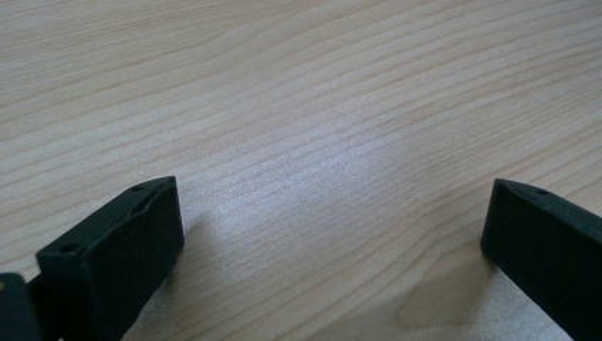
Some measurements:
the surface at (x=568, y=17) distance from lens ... 14.1 centimetres
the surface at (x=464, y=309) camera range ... 8.9 centimetres
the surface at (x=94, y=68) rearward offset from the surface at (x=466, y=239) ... 2.9 centimetres
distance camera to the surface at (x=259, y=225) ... 10.0 centimetres
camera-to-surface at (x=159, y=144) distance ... 11.2 centimetres
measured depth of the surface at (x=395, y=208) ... 10.2 centimetres
